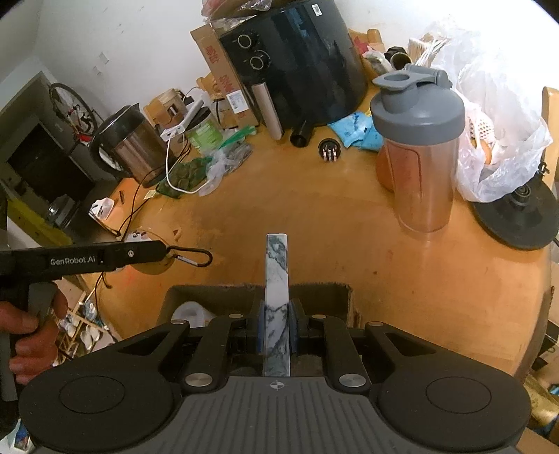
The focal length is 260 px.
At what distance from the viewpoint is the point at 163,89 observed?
120.2 centimetres

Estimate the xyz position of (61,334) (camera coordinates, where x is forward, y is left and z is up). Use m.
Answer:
(1.454, 1.698, -0.717)

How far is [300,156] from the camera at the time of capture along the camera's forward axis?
501 mm

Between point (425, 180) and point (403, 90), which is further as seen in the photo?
point (425, 180)

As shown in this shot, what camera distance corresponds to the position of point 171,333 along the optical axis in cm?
8.0

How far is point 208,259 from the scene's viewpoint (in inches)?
17.29

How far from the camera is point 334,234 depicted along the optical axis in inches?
14.15

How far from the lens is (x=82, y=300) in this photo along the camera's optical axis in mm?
1414

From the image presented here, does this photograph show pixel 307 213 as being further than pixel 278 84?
No

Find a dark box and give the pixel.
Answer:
(258, 297)

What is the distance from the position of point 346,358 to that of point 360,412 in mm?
22

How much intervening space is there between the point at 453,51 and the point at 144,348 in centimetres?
45.2

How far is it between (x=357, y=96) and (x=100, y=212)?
2.963 ft

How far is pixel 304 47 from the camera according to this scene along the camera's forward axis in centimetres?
39.6

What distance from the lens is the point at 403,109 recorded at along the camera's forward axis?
0.567ft

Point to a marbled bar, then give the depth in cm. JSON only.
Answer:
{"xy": [278, 300], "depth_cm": 11.7}

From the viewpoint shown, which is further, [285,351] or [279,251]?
[279,251]

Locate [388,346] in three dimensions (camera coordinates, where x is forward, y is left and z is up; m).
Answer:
(0.070, -0.034, -0.031)

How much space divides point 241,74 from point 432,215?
49.5 cm
